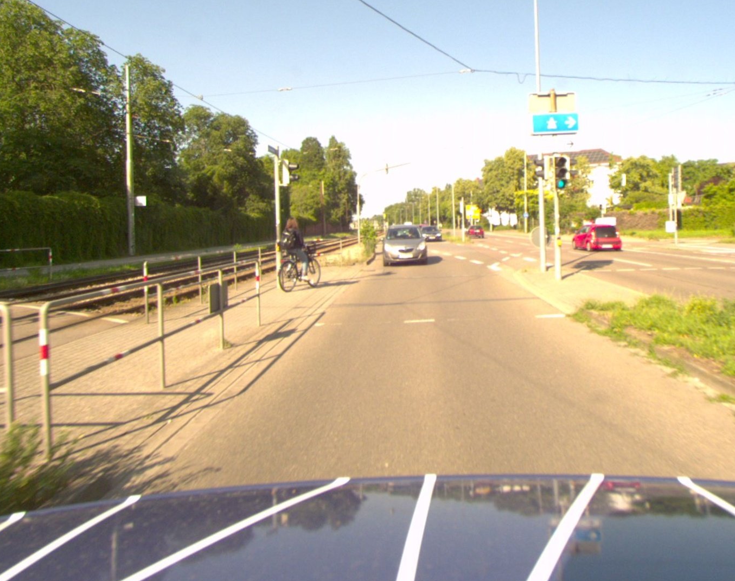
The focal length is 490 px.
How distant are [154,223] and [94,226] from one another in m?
5.67

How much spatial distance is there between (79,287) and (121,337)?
9.12 metres

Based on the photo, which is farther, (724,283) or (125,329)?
(724,283)

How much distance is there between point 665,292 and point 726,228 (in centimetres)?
3839

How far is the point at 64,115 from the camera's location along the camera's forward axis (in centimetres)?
2724

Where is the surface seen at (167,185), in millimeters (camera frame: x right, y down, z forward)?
(-14756, -8177, 39107)

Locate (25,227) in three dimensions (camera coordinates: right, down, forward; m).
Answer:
(-13.79, -2.74, 22.17)

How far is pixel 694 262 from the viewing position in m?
17.2

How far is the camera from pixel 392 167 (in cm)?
3747

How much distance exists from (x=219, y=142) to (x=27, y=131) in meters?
23.9

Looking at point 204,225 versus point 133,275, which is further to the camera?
point 204,225

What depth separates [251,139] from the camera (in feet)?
174

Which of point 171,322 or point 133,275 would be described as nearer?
point 171,322

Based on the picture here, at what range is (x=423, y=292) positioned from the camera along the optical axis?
40.2ft

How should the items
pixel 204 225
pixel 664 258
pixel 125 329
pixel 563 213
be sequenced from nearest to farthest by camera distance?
1. pixel 125 329
2. pixel 664 258
3. pixel 204 225
4. pixel 563 213

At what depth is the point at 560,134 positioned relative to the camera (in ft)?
37.1

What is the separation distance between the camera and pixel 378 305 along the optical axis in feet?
35.1

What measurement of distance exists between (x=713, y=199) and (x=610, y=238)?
3210cm

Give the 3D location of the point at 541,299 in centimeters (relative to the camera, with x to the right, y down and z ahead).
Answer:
(369, 19, 1006)

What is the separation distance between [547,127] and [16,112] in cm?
2826

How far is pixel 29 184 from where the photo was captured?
94.7ft

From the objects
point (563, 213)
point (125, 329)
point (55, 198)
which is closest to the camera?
point (125, 329)

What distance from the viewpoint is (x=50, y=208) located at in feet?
76.8
